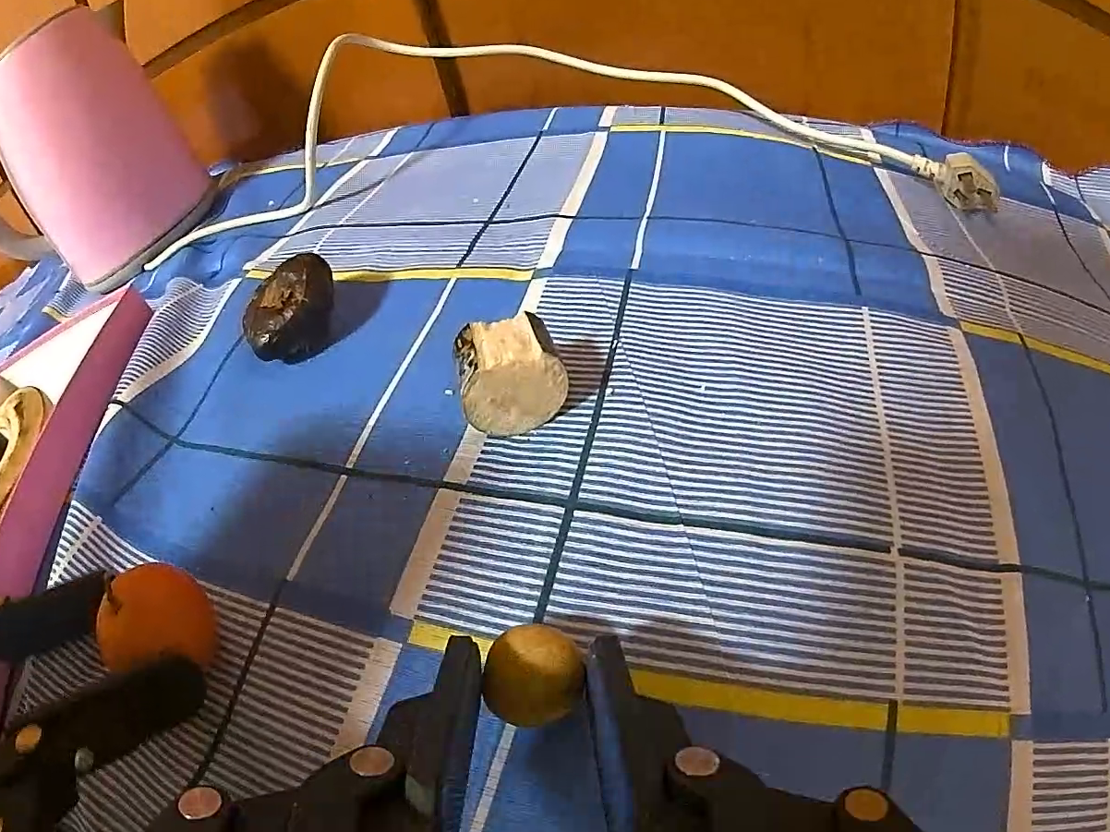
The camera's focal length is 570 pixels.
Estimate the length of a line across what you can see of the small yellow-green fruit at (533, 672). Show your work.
Real span ≈ 2.3 cm
Edges: (533, 623), (533, 728)
Span in the image = 728 - 623 = 105 px
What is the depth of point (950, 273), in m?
0.184
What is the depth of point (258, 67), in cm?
34.8
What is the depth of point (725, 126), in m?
0.271
